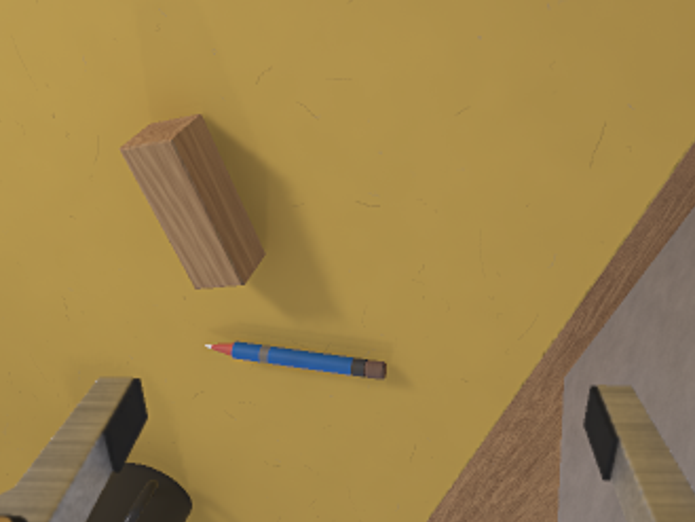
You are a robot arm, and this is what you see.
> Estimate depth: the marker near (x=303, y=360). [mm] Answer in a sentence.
The camera is separated from the marker near (x=303, y=360) by 466 millimetres.
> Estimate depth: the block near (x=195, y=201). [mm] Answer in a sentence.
The camera is separated from the block near (x=195, y=201) by 375 millimetres.
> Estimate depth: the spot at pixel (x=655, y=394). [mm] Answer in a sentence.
The camera is separated from the spot at pixel (x=655, y=394) by 1013 millimetres.
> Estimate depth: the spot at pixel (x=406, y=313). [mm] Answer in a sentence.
The camera is separated from the spot at pixel (x=406, y=313) by 426 millimetres.
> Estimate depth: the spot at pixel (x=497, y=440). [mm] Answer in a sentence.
The camera is separated from the spot at pixel (x=497, y=440) by 1666 millimetres.
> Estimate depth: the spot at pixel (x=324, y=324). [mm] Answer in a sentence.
The camera is separated from the spot at pixel (x=324, y=324) by 454 millimetres.
